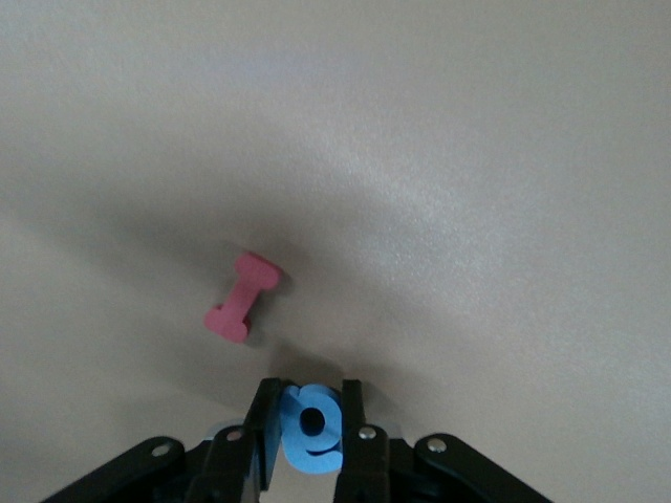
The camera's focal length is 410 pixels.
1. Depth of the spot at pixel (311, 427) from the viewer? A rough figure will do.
It's about 14 centimetres away.
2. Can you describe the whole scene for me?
A black two-fingered gripper reaches in from the bottom of the view, holding a blue piece with a hole in it. A pink bone-shaped piece lies on a plain, pale grey surface nearby. Soft shadows fall across the surface, and the rest of it looks empty.
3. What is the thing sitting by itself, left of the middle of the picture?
A pink bone-shaped piece
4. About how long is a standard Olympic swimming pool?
An Olympic swimming pool is 50 metres long.
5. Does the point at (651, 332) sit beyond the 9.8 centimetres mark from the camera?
yep
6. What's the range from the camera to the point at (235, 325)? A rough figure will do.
Somewhere near 14 centimetres.
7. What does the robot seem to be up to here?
It seems to be picking up or moving a small object with its gripper.
